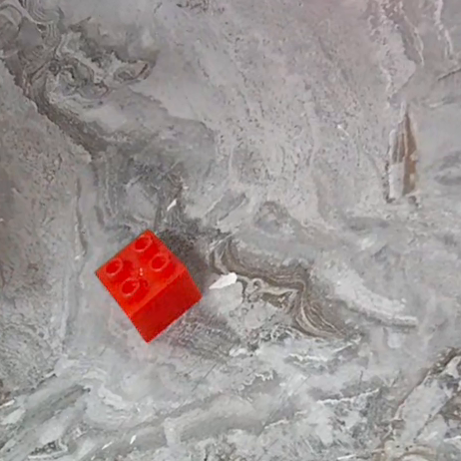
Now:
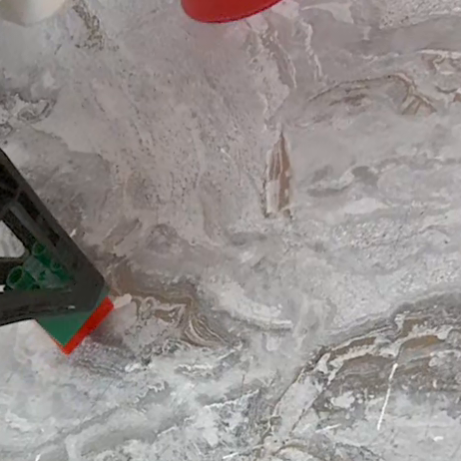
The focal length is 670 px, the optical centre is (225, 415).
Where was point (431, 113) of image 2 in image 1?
out of view
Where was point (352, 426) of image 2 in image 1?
out of view
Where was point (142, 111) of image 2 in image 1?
[249, 79]
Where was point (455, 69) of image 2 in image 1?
out of view
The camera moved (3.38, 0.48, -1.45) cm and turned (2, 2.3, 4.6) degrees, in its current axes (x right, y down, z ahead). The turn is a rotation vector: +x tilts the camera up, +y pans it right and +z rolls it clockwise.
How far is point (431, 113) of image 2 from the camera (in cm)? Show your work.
Same point in image 1: out of view, so can't triangulate
Depth by eye ≈ 30.9 cm
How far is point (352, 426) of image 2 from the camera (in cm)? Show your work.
Same point in image 1: out of view, so can't triangulate
Depth by eye ≈ 24.8 cm
